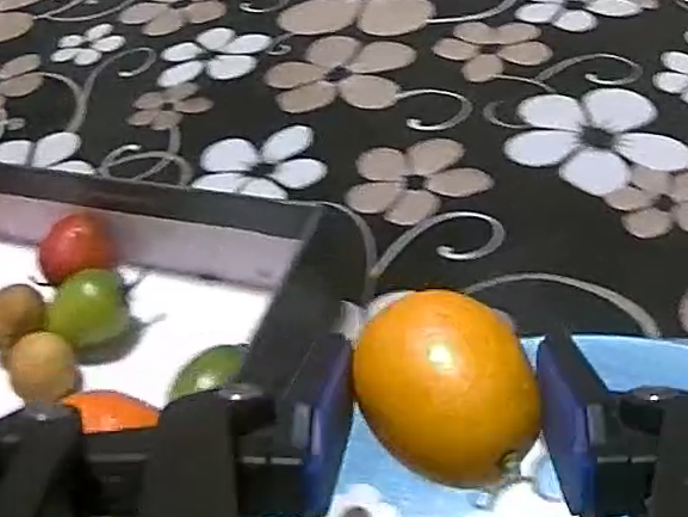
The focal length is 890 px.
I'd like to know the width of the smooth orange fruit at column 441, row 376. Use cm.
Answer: 2.7 centimeters
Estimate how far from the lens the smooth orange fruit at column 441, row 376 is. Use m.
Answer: 0.131 meters
